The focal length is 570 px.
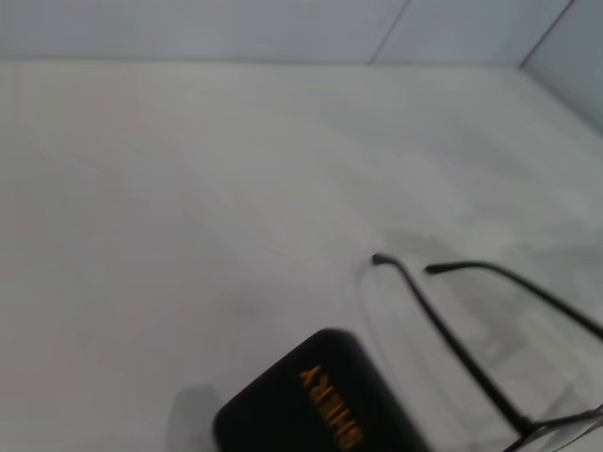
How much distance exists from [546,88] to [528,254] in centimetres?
47.8

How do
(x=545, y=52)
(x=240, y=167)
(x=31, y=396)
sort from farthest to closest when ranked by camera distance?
(x=545, y=52) → (x=240, y=167) → (x=31, y=396)

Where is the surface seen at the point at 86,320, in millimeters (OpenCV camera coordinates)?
(-100, 44, 277)

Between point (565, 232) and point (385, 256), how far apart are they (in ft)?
0.871

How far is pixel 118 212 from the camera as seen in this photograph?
0.333 metres

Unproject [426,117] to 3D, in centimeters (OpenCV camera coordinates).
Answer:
(14.3, -12.2, 62.9)

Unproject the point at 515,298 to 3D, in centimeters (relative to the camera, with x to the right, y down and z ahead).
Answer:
(17.5, 5.6, 45.9)

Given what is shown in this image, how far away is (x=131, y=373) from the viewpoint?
0.269m

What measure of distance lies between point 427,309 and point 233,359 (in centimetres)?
15.3

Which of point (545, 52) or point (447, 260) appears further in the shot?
point (545, 52)

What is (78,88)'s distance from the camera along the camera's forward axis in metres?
0.393

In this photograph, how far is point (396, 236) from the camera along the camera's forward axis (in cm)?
44.4

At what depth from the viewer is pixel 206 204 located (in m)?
0.371

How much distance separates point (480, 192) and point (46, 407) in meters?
0.443

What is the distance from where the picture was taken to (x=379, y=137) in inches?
21.46

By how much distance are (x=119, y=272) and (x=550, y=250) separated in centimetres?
41.0

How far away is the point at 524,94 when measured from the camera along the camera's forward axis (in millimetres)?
840

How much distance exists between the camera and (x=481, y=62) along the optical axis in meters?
0.831

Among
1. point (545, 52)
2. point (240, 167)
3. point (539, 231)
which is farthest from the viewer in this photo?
point (545, 52)

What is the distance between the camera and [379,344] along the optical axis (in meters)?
0.355

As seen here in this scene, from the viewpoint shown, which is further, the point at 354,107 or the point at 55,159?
the point at 354,107

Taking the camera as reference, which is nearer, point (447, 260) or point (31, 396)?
point (31, 396)

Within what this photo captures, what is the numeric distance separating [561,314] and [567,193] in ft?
0.767
